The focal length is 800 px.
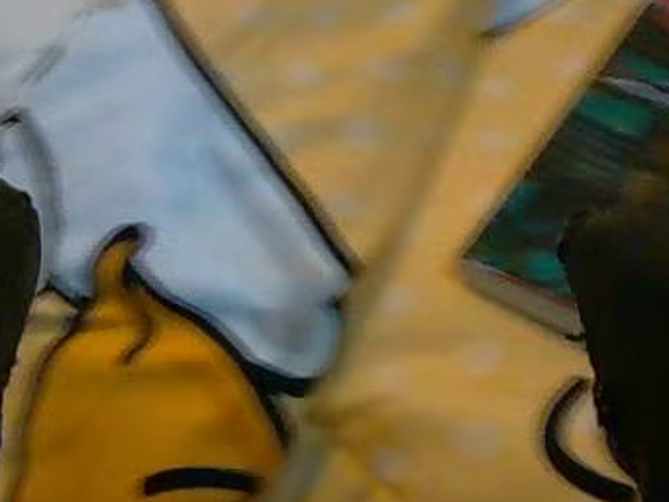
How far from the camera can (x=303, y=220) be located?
25.6cm

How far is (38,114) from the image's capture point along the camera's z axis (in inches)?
11.50

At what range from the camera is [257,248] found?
0.251 m

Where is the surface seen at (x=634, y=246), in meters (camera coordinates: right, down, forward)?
(0.032, -0.001, 0.091)

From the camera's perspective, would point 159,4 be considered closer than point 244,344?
No

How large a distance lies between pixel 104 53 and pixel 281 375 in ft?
0.456

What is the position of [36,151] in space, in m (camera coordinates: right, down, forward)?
(-0.112, -0.037, 0.288)

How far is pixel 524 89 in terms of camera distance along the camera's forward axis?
0.286m

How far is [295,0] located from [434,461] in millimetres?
163

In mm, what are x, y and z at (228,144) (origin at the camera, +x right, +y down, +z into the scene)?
(-36, -36, 267)

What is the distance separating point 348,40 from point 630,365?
0.210 metres

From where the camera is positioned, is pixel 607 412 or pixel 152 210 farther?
pixel 152 210

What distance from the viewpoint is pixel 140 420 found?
243 millimetres

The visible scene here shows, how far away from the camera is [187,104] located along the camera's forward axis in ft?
0.895

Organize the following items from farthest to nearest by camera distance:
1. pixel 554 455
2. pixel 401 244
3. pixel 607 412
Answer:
pixel 401 244, pixel 554 455, pixel 607 412

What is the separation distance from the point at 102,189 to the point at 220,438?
9.4 centimetres

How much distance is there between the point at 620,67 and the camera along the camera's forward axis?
0.904ft

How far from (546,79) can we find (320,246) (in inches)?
4.08

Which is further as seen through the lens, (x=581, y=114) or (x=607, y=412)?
(x=581, y=114)

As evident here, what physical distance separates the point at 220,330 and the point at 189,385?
1.9cm

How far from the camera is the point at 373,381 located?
0.817 ft

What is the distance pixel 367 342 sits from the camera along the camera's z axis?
25.3cm

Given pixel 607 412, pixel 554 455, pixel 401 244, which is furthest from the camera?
pixel 401 244
